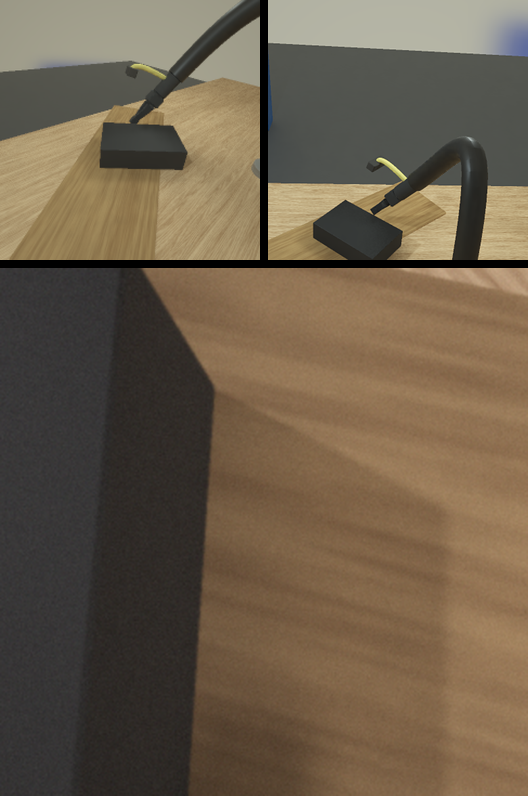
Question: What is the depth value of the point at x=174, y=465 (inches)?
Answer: Approx. 6.7 inches.

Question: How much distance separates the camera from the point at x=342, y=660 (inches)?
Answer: Approx. 7.2 inches.

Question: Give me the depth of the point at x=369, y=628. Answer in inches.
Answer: Approx. 7.2 inches.

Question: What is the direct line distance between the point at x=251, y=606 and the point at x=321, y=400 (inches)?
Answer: Approx. 1.6 inches.

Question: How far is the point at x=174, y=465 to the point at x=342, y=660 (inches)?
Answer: Approx. 1.8 inches.

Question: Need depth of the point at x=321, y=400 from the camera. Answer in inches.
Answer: Approx. 7.7 inches.

